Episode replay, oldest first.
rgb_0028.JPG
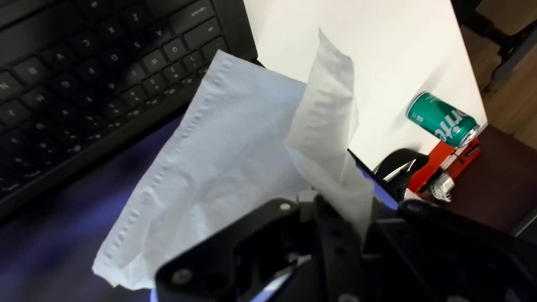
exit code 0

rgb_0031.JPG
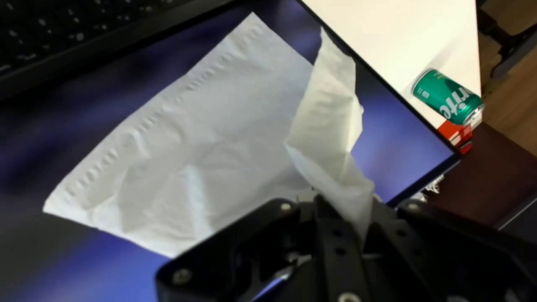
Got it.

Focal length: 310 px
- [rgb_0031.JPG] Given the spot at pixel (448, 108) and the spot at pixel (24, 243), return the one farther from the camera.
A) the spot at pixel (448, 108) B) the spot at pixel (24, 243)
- A
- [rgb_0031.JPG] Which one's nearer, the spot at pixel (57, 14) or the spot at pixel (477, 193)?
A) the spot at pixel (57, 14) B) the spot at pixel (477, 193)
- A
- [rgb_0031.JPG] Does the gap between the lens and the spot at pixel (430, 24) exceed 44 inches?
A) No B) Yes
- A
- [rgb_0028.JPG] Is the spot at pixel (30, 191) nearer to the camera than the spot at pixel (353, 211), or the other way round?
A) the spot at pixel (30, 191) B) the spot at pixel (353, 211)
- B
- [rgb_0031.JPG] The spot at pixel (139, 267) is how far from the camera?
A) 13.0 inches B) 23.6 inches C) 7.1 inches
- C
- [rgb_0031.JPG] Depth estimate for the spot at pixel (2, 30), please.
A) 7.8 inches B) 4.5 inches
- A
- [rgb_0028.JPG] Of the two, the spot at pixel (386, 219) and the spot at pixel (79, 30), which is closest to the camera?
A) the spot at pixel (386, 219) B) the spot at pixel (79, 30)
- A
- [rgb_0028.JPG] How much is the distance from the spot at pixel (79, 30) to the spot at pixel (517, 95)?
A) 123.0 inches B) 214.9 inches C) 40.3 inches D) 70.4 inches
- D
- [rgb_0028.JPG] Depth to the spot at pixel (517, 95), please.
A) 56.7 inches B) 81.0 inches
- A
